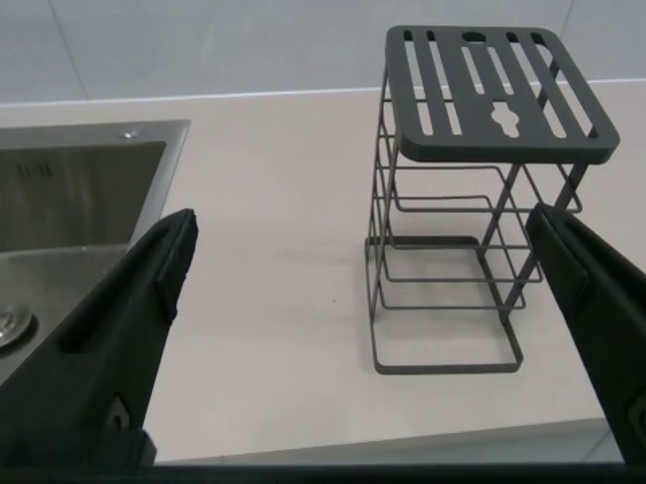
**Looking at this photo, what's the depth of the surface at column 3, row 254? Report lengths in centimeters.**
66.9 cm

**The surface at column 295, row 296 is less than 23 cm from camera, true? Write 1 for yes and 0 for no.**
0

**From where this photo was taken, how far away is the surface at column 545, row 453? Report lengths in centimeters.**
33.0 cm

